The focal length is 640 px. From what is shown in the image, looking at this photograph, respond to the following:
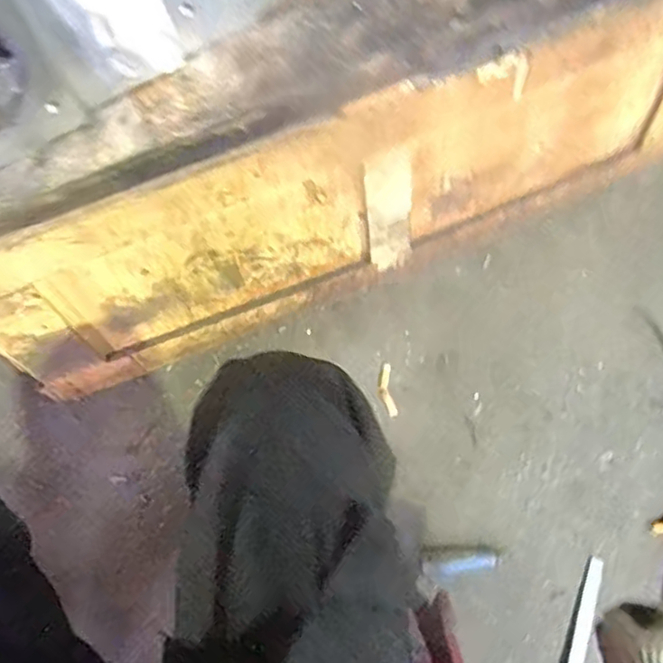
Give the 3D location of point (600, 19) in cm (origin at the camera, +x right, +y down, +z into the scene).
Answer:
(32.3, -37.5, 77.0)

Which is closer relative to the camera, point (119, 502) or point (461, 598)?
point (461, 598)

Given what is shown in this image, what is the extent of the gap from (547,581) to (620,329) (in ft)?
1.339

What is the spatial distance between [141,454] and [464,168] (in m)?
0.646

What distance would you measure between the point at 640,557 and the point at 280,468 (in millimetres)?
661

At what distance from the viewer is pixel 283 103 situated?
0.579 metres

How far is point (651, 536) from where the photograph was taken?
2.909ft

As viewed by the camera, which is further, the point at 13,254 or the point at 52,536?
the point at 52,536

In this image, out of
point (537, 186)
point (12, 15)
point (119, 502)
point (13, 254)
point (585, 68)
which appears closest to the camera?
point (12, 15)

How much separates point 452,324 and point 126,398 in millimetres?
540

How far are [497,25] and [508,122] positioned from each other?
0.293 meters

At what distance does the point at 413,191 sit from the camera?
3.001 ft

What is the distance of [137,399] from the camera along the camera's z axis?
3.368ft

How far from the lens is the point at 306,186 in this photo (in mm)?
826

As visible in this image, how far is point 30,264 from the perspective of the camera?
0.733 meters

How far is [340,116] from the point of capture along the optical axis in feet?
2.442

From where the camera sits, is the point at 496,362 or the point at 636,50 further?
the point at 496,362

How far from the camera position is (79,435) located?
1.008 metres

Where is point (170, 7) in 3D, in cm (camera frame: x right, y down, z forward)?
(-14.1, -28.3, 56.1)

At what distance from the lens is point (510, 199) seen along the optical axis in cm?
104.9

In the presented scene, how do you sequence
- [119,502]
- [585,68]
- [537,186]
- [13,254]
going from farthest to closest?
[537,186] → [119,502] → [585,68] → [13,254]

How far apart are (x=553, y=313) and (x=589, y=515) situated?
31.7 centimetres

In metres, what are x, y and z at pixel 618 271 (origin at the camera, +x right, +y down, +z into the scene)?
(0.472, -0.099, 1.056)
